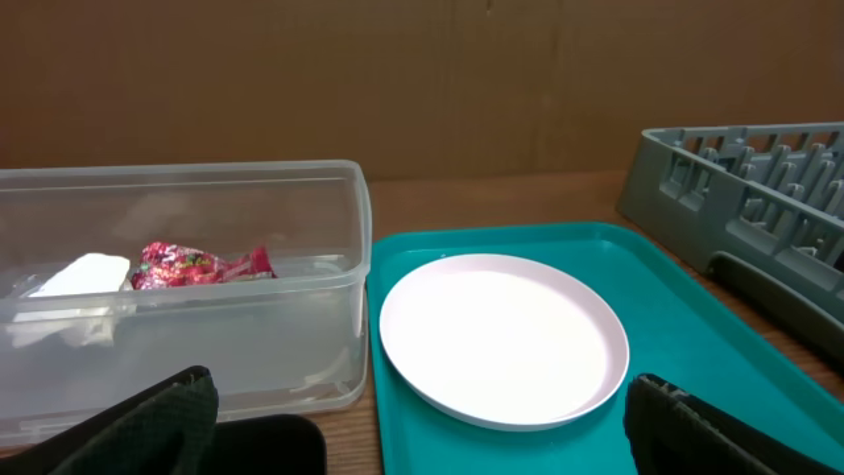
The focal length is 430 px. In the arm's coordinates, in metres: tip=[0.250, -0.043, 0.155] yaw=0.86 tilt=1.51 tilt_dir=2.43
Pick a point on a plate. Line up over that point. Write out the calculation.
Plate: at (505, 337)
Spot straight below the gripper: below the image
Error right in the image ≈ 0.072 m
Error up in the image ≈ 0.191 m
Image right, in the arm's axes = (cos(yaw), sin(yaw)) = (cos(0.86), sin(0.86)) = (0.652, 0.758)
Image up, in the arm's axes = (-sin(yaw), cos(yaw)) = (-0.758, 0.652)
Move = error right × image right + error up × image up = 0.072 × (0.652, 0.758) + 0.191 × (-0.758, 0.652) = (-0.098, 0.179) m
Target = tip + move = (0.250, -0.043) + (-0.098, 0.179) = (0.152, 0.136) m
Distance to move = √((-0.098)² + 0.179²) = 0.204 m
Lined up to begin with (within 0.02 m)? 0.204 ≥ 0.02, so no
